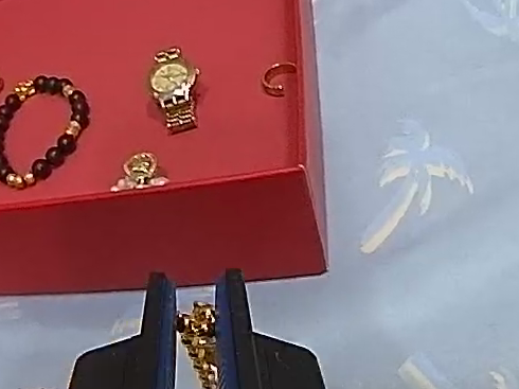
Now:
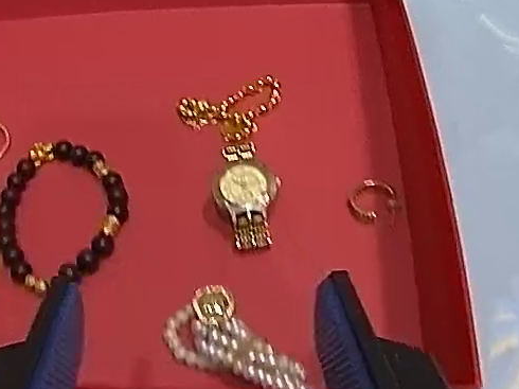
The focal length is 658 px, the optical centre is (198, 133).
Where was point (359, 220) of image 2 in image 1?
[271, 94]
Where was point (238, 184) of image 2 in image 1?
[165, 78]
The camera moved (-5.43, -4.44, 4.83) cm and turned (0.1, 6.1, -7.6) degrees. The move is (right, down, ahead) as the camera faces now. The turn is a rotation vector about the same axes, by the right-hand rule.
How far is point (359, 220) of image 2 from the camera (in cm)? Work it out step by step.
Same point in image 1: (271, 94)
Lens distortion: small
Corrected for the turn = (271, 94) rotated by (-0.1, -6.1, 7.6) degrees = (205, 101)
Shift in x = 205 - 359 = -154 px
Pixels from centre = 205 - 198 = 7 px
Depth = (focal length * move right - pixels from centre * move ahead) / shift = (658 * (-5.43) - 7 * 4.83) / (-154) = (-3572.94 - 33.81) / (-154) = -3606.75 / (-154) = 23.4 cm
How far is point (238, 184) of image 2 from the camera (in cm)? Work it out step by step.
Same point in image 1: (165, 78)
Lens distortion: small
Corrected for the turn = (165, 78) rotated by (-0.1, -6.1, 7.6) degrees = (102, 70)
Shift in x = 102 - 238 = -136 px
Pixels from centre = 102 - 198 = -96 px
Depth = (focal length * move right - pixels from centre * move ahead) / shift = (658 * (-5.43) - (-96) * 4.83) / (-136) = (-3572.94 - (-463.68)) / (-136) = -3109.26 / (-136) = 22.9 cm
